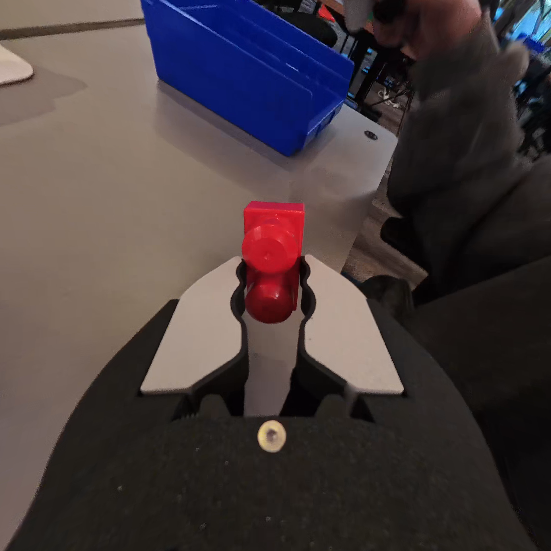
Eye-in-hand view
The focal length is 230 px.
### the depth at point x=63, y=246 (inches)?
8.5in

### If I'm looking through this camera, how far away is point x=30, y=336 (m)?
0.177m

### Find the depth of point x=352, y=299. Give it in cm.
9.3cm

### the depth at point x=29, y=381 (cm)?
16.5cm

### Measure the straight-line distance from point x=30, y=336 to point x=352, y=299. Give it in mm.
237mm

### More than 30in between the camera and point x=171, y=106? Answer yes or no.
no

